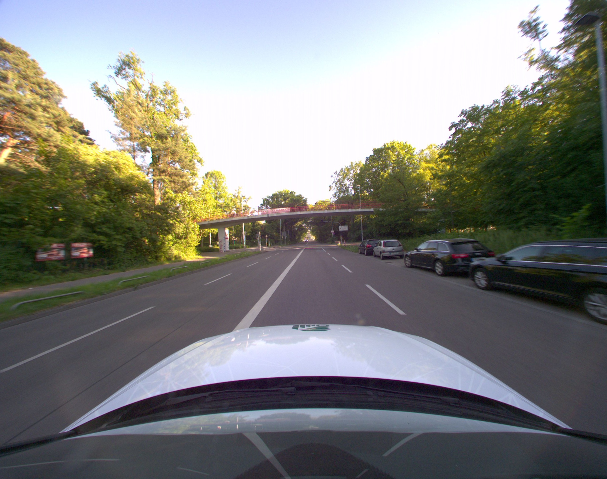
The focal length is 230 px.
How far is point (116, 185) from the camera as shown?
15.9m

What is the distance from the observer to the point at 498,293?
20.3 ft

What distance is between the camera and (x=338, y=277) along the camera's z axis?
8.87m

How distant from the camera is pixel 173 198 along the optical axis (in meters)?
20.3

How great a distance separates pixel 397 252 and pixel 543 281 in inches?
448

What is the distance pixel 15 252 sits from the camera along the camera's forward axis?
9.97m

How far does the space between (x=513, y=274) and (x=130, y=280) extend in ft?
44.4

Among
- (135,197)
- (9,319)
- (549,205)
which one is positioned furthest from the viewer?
(135,197)

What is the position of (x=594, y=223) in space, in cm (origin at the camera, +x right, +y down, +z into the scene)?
(1134, -56, 897)

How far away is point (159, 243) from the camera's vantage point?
1848 cm

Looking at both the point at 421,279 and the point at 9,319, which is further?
the point at 421,279

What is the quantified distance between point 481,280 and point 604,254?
2974 millimetres

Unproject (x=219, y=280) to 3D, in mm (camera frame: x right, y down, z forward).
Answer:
(-3861, 1824, 9928)

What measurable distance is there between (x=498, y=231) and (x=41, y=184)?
2390 cm

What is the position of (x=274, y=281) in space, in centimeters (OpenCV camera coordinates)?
(-122, 157, 837)

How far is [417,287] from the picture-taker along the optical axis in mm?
6939

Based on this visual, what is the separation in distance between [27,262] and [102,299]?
6555 millimetres

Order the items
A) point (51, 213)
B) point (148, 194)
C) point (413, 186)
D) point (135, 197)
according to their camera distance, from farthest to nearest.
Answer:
1. point (413, 186)
2. point (135, 197)
3. point (148, 194)
4. point (51, 213)

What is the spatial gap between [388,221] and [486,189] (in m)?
10.9

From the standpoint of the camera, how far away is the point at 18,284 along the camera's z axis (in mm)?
9891

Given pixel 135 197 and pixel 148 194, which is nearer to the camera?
pixel 148 194

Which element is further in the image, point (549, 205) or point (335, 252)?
point (335, 252)

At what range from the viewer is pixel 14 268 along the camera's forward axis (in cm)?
998
